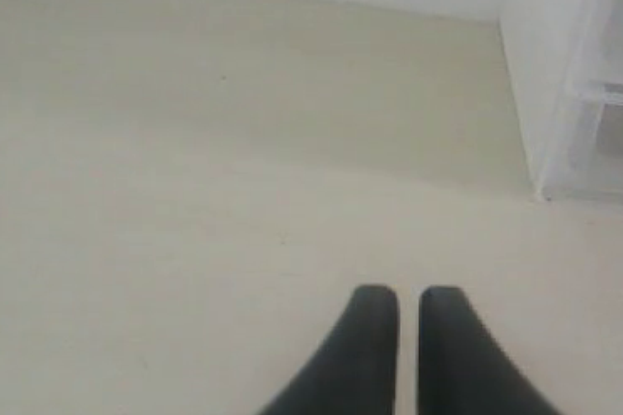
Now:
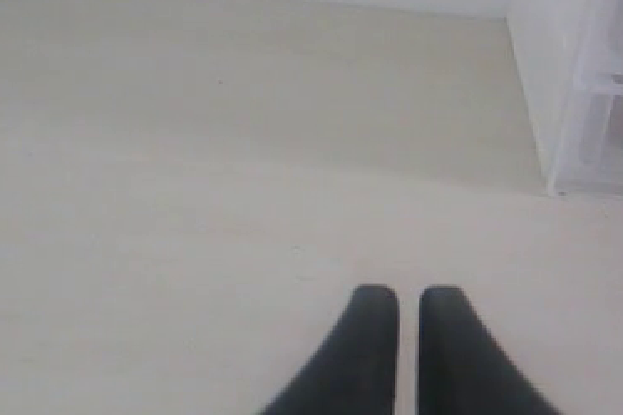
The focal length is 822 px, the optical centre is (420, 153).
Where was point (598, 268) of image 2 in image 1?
[583, 275]
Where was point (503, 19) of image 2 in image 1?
[495, 23]
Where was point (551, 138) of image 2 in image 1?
[541, 143]
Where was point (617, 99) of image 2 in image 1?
[607, 107]
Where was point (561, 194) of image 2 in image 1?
[549, 200]
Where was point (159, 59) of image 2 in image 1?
[150, 50]
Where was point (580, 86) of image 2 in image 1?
[571, 93]
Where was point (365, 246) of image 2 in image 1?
[352, 246]
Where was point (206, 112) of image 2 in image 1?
[195, 106]
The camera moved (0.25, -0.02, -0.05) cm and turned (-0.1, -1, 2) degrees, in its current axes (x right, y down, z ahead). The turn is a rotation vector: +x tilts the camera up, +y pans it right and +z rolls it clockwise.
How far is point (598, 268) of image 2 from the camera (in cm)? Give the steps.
Match in image 1: (583, 275)
Lens distortion: small
Corrected for the turn = (583, 275) rotated by (0.1, 1, -2) degrees = (602, 268)
Disparity in x = 602 - 598 = 4 px, too small to triangulate
Depth by eye ≈ 44.8 cm
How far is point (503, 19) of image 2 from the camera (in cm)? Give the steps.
Match in image 1: (495, 23)
Lens distortion: small
Corrected for the turn = (495, 23) rotated by (0.1, 1, -2) degrees = (505, 19)
Disparity in x = 505 - 503 = 2 px, too small to triangulate
Depth by eye ≈ 68.9 cm
